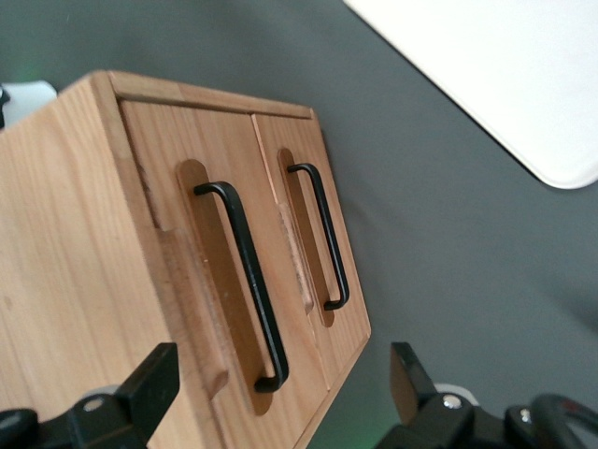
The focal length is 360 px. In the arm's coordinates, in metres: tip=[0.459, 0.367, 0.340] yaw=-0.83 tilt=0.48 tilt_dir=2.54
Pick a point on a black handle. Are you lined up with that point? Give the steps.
Black handle: pixel (266, 383)
Spot straight below the gripper: (422, 205)
Gap right in the image ≈ -0.063 m
Gap up in the image ≈ -0.093 m
Image right, in the arm's axes = (cos(yaw), sin(yaw)) = (cos(-0.83), sin(-0.83)) = (0.675, -0.738)
Image up, in the arm's axes = (-sin(yaw), cos(yaw)) = (0.738, 0.675)
Move = gap right × image right + gap up × image up = -0.063 × (0.675, -0.738) + (-0.093) × (0.738, 0.675) = (-0.111, -0.016) m
New position = tip + move = (0.459, 0.367) + (-0.111, -0.016) = (0.348, 0.351) m
Length of the move = √((-0.111)² + (-0.016)²) = 0.112 m
Lined up (within 0.02 m)? 0.112 ≥ 0.02, so no
